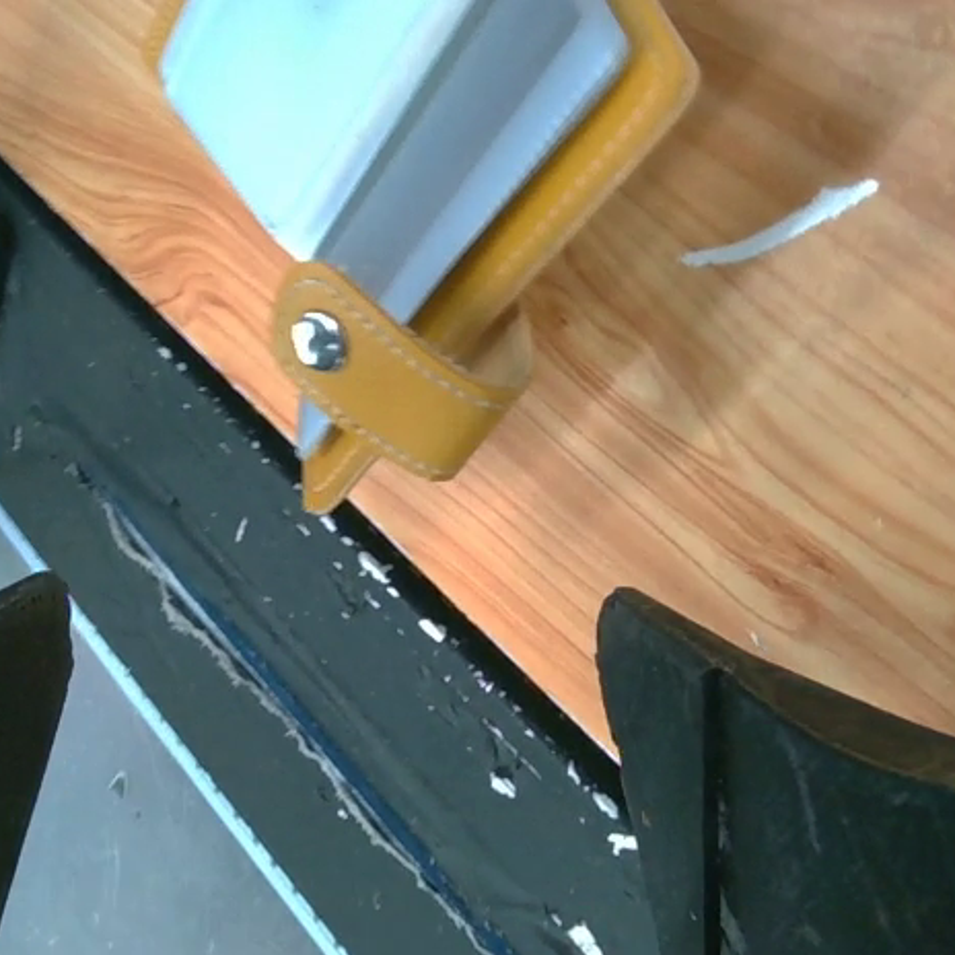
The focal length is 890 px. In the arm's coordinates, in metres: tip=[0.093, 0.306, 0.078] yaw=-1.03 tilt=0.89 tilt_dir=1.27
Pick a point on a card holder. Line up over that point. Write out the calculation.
Card holder: pixel (416, 381)
Going straight down, the gripper lands at: (535, 509)
Gap right in the image ≈ 0.018 m (measured parallel to the ground, though from here the point appears left of the landing spot)
Gap up in the image ≈ 0.038 m
Image right, in the arm's axes = (cos(yaw), sin(yaw)) = (cos(-1.03), sin(-1.03)) = (0.515, -0.857)
Image up, in the arm's axes = (-sin(yaw), cos(yaw)) = (0.857, 0.515)
Move = gap right * image right + gap up * image up = 0.018 * (0.515, -0.857) + 0.038 * (0.857, 0.515) = (0.042, 0.004) m
Goal = tip + move = (0.093, 0.306) + (0.042, 0.004) = (0.135, 0.310) m
Distance to move = sqrt(0.042^2 + 0.004^2) = 0.042 m
Lined up already (within 0.02 m)? 0.042 >= 0.02, so no
